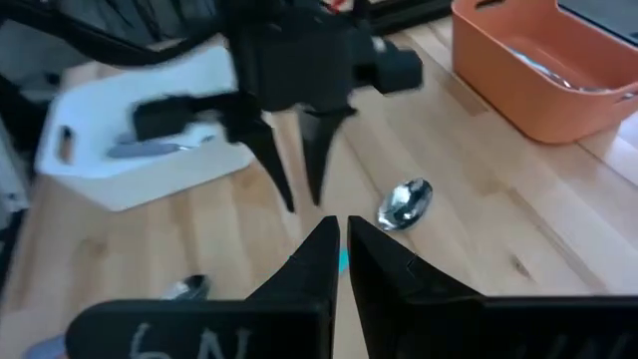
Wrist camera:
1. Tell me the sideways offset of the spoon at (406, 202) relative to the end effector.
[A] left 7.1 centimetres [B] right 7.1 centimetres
B
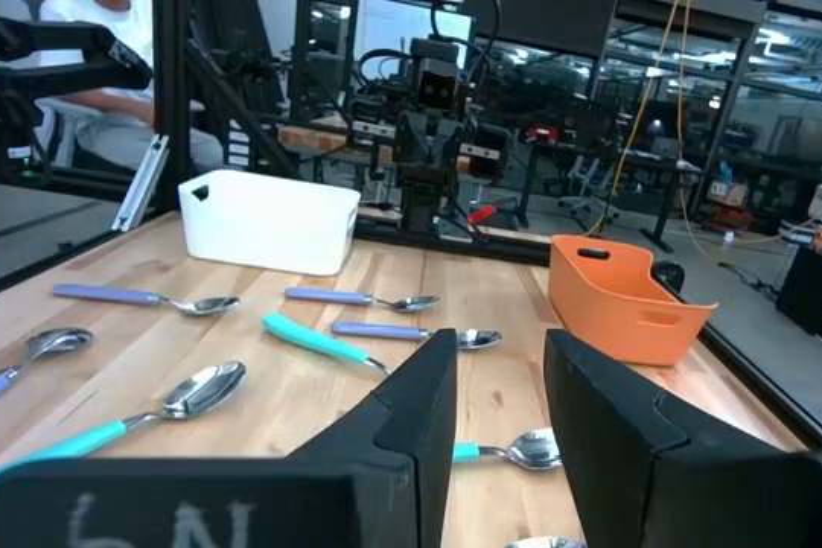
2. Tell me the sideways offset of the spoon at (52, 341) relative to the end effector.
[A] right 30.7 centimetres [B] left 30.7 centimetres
B
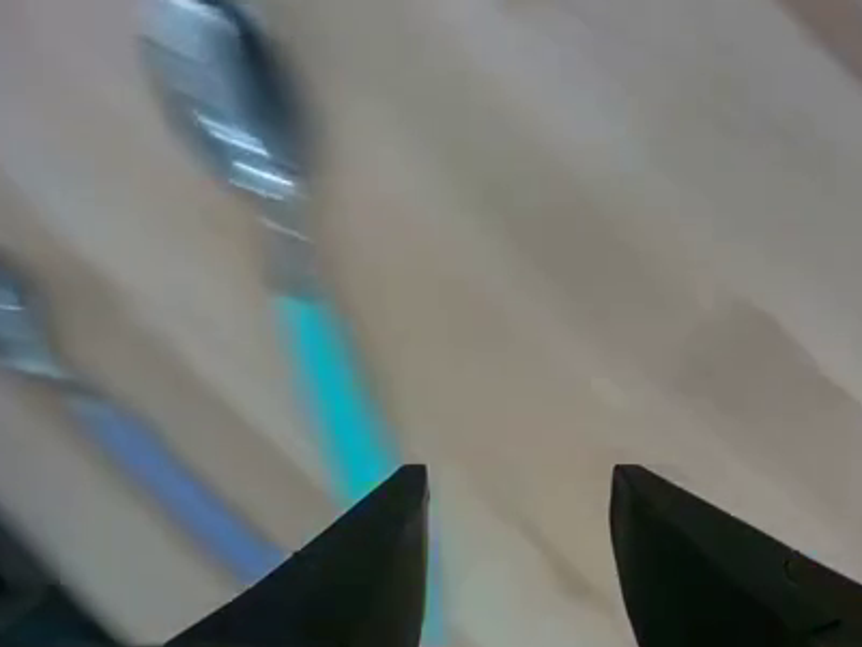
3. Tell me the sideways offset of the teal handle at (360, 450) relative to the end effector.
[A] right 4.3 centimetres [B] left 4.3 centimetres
B
